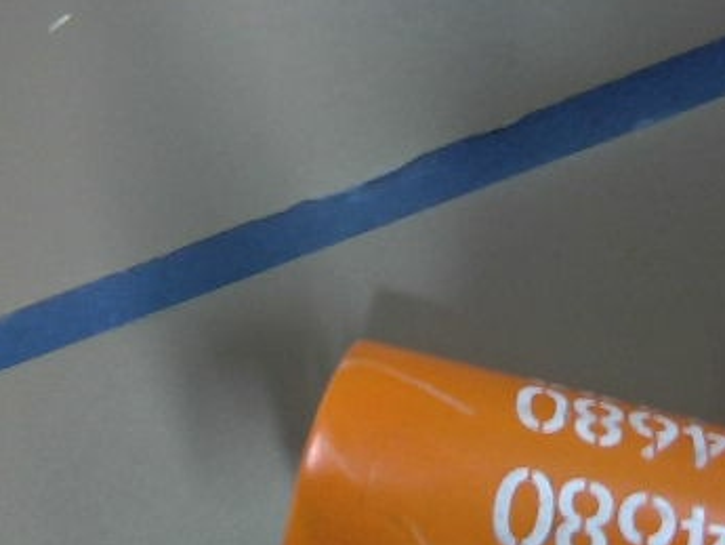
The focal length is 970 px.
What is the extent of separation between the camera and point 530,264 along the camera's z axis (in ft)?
0.586

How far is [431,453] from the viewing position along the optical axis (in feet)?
0.477

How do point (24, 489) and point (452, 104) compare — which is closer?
point (452, 104)

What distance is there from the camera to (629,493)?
0.461 feet

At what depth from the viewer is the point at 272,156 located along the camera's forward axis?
7.34 inches

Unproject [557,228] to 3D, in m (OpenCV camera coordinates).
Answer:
(0.036, -0.008, 0.177)

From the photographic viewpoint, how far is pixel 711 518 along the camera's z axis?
13.8 cm

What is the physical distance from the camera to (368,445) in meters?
0.147

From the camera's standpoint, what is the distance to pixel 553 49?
0.571 ft

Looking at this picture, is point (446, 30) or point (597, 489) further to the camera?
point (446, 30)

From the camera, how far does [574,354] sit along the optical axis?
0.179 meters

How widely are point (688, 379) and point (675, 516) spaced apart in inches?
1.69

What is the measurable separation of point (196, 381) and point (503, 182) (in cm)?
7.1

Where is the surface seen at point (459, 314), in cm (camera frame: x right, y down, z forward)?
(1.8, 0.8, 18.2)

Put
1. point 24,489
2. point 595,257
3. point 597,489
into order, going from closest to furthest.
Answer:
1. point 597,489
2. point 595,257
3. point 24,489

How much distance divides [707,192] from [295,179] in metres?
0.077

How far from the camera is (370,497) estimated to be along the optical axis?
14.5 cm

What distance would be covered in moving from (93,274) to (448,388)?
8.0cm

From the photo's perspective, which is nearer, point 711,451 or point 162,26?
point 711,451

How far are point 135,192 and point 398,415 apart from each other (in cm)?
7.5

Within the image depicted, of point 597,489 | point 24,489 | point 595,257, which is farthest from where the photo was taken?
point 24,489

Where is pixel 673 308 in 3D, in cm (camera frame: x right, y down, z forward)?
(5.7, 0.7, 17.5)

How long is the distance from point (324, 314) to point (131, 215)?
4.2cm
